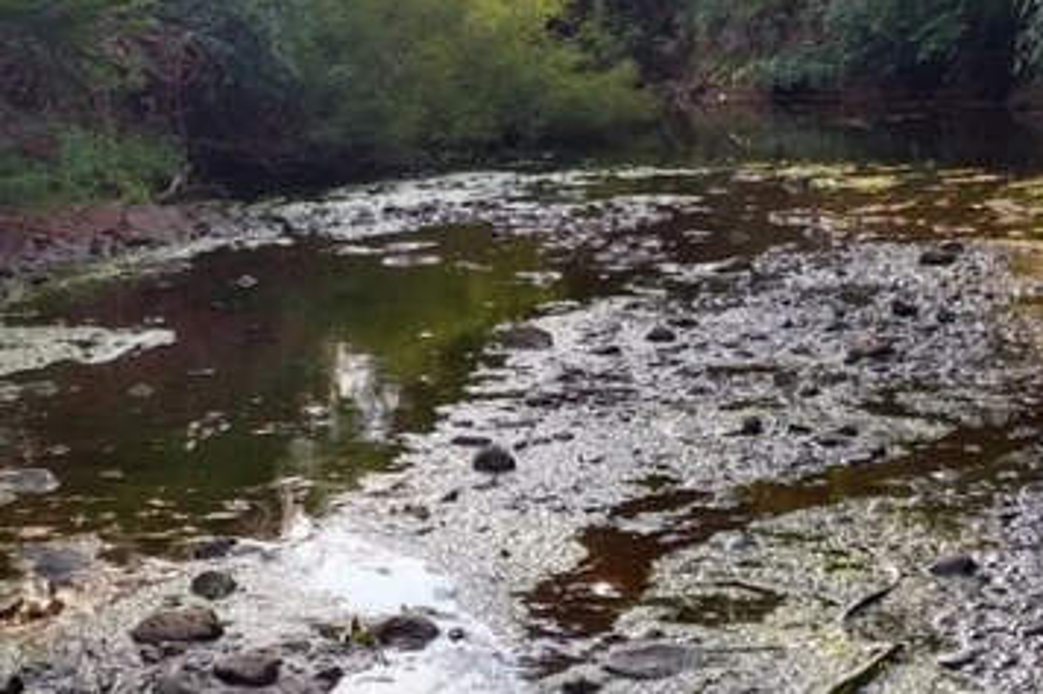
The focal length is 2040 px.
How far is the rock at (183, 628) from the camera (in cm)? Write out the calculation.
Edge pixels: (130, 632), (225, 628)
Physical span ≈ 24.0 cm
Span in pixels = √((225 − 130)² + (632 − 628)²) = 95 px
Depth = focal length × physical span ÷ span in pixels = 2040 × 24.0 ÷ 95 = 515.4 cm
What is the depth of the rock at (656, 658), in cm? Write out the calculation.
Edge pixels: (599, 663), (701, 653)
Physical span ≈ 24.2 cm
Span in pixels = √((701 − 599)² + (663 − 653)²) = 102 px
Depth = focal length × physical span ÷ span in pixels = 2040 × 24.2 ÷ 102 = 484.0 cm
